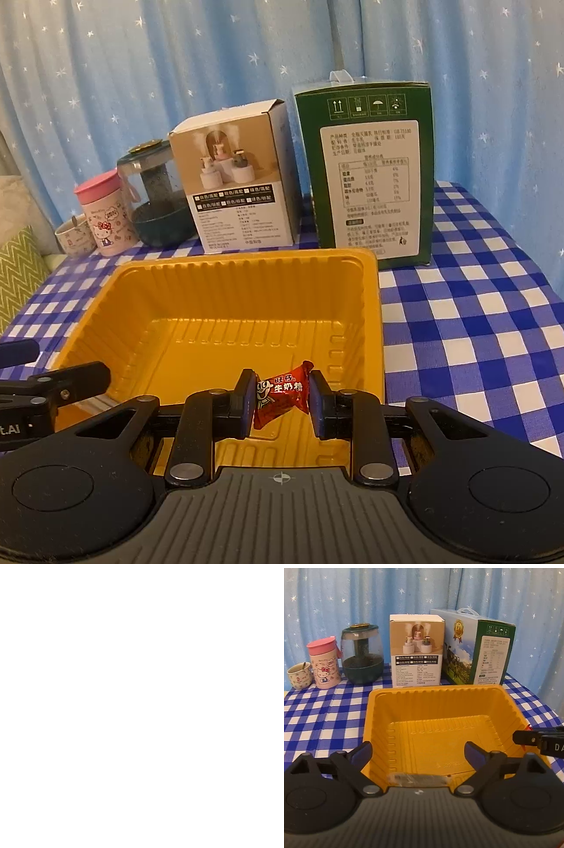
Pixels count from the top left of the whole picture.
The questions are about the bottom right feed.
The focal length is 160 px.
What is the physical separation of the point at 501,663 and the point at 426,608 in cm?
31.7

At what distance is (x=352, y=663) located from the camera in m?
0.388

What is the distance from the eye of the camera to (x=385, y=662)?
1.791ft

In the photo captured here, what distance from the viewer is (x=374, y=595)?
1.664 feet

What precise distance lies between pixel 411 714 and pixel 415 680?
0.145 metres

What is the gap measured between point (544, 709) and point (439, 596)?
1.666 ft

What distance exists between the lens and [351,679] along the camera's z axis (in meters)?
0.416

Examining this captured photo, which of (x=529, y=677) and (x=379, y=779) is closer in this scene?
(x=379, y=779)

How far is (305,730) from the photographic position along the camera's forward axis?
27.5 cm

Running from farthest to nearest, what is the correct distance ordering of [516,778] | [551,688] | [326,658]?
[551,688]
[326,658]
[516,778]

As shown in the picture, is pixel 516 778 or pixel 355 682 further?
pixel 355 682

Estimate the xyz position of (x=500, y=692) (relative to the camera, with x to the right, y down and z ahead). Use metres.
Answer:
(0.160, -0.031, 0.306)

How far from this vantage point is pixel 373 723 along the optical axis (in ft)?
0.752

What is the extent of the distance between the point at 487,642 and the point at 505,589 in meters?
0.450

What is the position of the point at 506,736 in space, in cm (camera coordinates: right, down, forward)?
(16.0, 5.6, 27.9)

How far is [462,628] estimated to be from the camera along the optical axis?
1.109 feet

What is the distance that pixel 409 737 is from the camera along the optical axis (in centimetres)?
28.9
